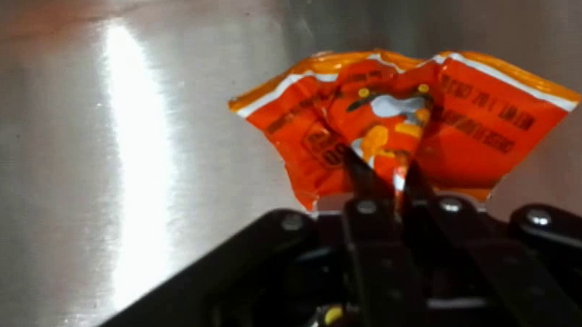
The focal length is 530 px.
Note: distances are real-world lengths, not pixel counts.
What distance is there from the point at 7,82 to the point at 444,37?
0.557ft

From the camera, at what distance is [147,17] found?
195 millimetres

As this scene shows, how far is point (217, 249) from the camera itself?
0.112 metres

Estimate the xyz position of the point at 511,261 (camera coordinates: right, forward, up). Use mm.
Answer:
(41, 101, -18)

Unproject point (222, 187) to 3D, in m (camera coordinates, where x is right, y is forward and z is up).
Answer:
(-0.028, 0.219, -0.010)

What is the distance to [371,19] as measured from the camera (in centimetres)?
18.9

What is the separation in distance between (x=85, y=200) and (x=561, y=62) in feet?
0.635

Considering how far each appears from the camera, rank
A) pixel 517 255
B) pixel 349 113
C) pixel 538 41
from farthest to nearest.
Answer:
pixel 538 41
pixel 349 113
pixel 517 255

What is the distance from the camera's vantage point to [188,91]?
0.204 m

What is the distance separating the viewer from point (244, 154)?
212 mm

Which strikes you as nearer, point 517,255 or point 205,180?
point 517,255

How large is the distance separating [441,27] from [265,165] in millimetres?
84

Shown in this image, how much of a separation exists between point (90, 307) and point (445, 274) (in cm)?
18.4

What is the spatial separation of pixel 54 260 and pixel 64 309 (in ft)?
0.087

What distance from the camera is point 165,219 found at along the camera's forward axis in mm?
227

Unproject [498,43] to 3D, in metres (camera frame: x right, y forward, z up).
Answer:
(0.073, 0.188, 0.043)

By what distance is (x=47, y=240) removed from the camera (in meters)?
0.237

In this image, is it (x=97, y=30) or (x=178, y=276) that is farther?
(x=97, y=30)

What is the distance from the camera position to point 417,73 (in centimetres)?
14.9

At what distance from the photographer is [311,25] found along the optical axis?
0.191 metres

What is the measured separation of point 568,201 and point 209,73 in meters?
0.146

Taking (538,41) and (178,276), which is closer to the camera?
(178,276)

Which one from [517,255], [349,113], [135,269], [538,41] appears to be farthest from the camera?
[135,269]
